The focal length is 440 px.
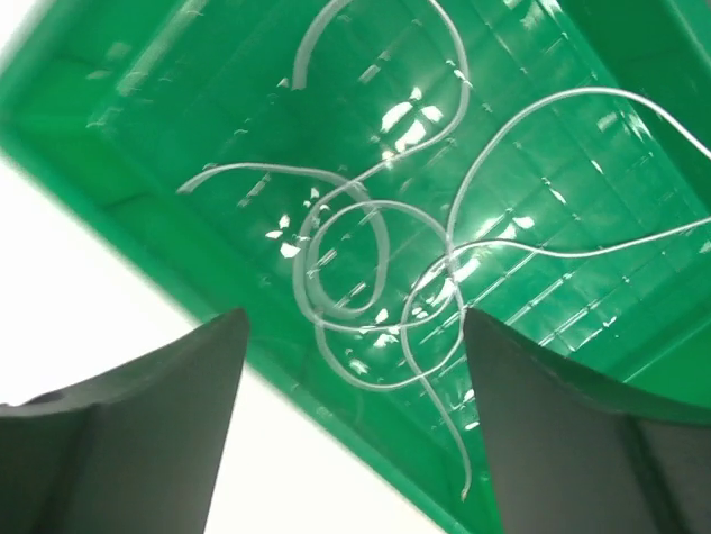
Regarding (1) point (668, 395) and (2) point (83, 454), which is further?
(1) point (668, 395)

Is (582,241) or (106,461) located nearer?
(106,461)

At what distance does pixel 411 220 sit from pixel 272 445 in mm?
184

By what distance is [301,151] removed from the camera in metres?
0.245

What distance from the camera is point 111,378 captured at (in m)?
0.088

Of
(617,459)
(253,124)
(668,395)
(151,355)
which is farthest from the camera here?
(668,395)

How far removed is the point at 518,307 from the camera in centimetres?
27.2

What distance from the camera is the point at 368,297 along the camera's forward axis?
26.9 centimetres

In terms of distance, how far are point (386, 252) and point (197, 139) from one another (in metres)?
0.124

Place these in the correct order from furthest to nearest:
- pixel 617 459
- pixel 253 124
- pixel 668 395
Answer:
pixel 668 395
pixel 253 124
pixel 617 459

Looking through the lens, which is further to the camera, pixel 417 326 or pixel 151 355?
pixel 417 326

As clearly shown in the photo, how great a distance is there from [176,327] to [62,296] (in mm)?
74

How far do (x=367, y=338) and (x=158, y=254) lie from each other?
5.22 inches

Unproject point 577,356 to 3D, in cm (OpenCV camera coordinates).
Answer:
(14.4, 5.8, 28.1)

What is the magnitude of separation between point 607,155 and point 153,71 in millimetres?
251

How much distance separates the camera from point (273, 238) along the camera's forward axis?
0.258m

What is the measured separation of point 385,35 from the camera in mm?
229

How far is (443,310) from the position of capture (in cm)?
27.1

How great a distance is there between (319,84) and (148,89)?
0.092 meters

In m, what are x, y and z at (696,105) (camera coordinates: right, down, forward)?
(0.152, -0.072, 0.194)

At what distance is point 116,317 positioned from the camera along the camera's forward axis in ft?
0.911

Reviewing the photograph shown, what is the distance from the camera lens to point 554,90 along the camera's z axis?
234mm

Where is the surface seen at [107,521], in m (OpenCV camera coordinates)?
(-0.041, 0.042, 0.072)
